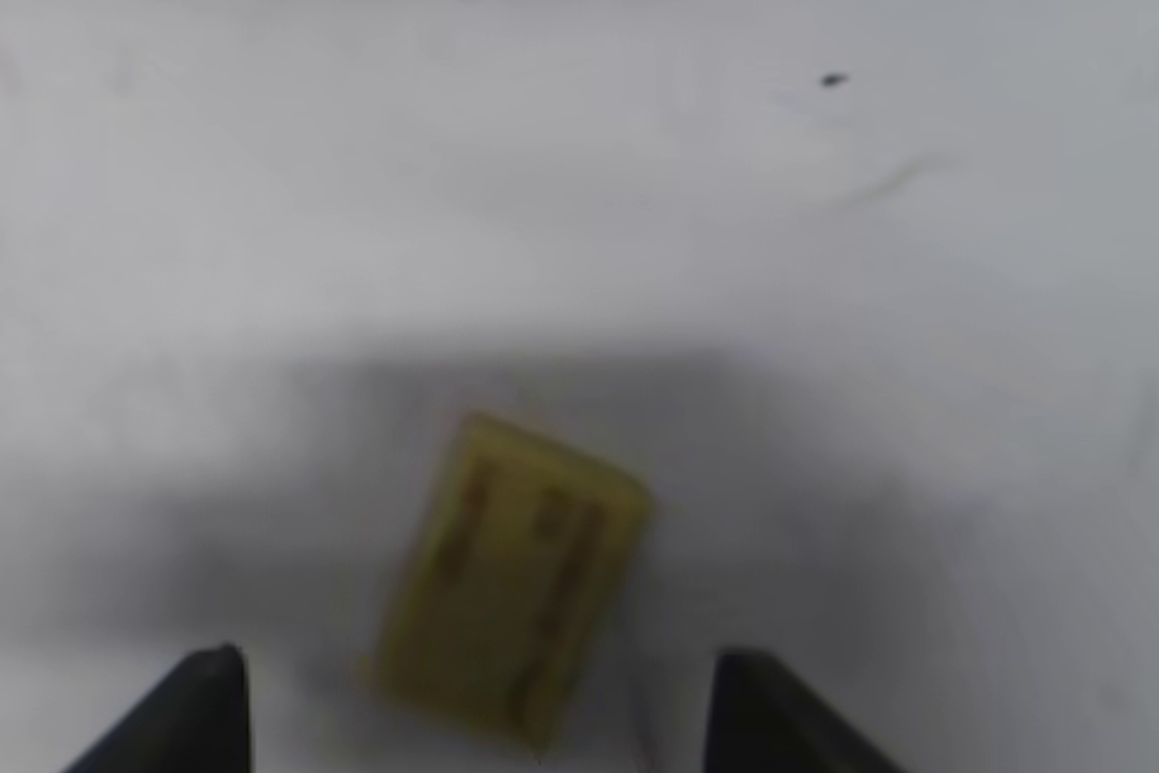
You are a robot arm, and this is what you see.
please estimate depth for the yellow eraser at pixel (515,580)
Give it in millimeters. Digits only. 136
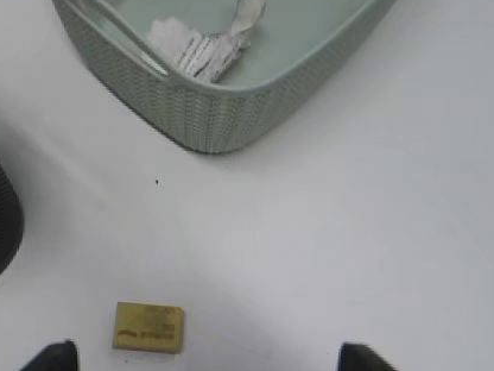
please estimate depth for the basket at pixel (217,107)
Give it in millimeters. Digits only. 255
